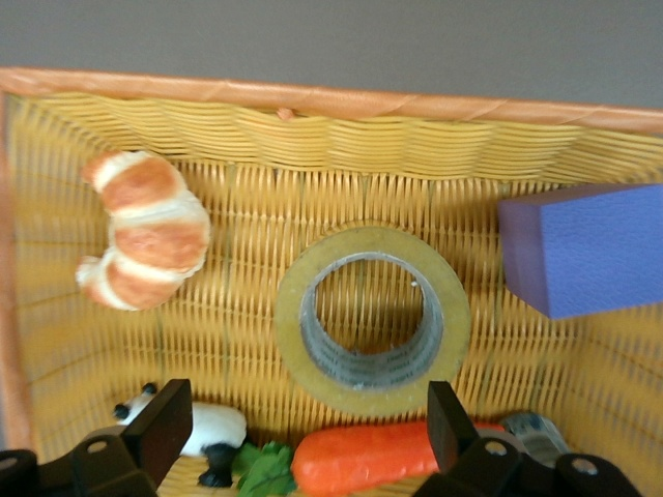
[request] Based on the image, should the gripper go right or left to steer clear of the croissant?
[reply] Right
[request] Please state whether the purple block seen at <585, 250> is down or up from the yellow woven tray seen at <312, 100> in the image frame.
[reply] Down
[request] Which horizontal direction does the purple block seen at <585, 250> take toward the croissant in this image, right or left?
[reply] Left
[request] Is the tape down or up from the carrot as it appears in the image?
[reply] Up
